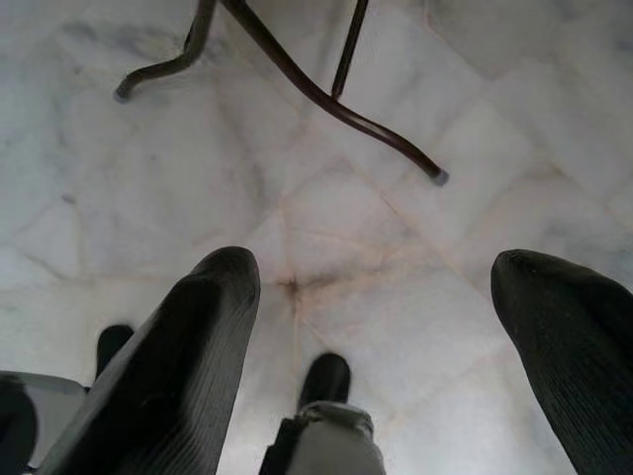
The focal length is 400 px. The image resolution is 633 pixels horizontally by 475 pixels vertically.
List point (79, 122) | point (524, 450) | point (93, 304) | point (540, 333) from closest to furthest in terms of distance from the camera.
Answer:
1. point (540, 333)
2. point (524, 450)
3. point (93, 304)
4. point (79, 122)

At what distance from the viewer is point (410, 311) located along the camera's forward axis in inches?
25.80

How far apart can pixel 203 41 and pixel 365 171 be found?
0.34 metres

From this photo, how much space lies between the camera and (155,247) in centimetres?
72.8

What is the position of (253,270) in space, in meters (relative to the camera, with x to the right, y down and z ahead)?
(-0.016, 0.010, 0.105)

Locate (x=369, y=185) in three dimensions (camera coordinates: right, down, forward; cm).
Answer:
(9.4, -8.5, 71.4)

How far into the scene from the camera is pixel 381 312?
25.94 inches

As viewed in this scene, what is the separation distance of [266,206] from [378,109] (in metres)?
0.28

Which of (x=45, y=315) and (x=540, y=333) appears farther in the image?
(x=45, y=315)

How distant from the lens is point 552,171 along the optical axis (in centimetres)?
71.6

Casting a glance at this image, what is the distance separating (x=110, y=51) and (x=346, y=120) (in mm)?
607

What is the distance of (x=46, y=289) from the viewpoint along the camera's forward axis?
28.66 inches

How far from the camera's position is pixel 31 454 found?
0.33m

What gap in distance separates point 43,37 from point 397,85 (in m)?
0.79

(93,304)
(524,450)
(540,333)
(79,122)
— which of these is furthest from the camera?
(79,122)

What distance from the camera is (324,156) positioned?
73.4cm

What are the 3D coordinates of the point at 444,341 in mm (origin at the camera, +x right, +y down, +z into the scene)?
(205, 173, 640)

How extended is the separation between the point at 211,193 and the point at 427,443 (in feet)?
1.82

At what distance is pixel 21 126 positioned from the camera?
85.0cm

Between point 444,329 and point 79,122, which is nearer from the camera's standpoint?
point 444,329

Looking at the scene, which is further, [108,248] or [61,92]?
[61,92]

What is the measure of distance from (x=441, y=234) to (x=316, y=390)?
33.0cm

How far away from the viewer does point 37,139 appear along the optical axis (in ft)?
2.74
